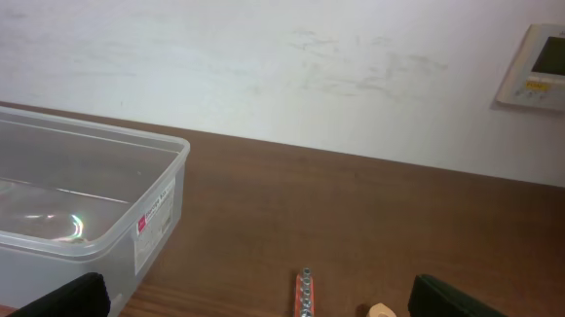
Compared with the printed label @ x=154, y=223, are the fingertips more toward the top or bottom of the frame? Bottom
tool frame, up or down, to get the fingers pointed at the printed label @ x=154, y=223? Down
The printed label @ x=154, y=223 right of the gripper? No
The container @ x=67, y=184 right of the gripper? No
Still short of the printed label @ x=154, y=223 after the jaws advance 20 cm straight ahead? No
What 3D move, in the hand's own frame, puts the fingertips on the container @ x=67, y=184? 24.7 cm left, 10.9 cm down, 28.9 cm forward
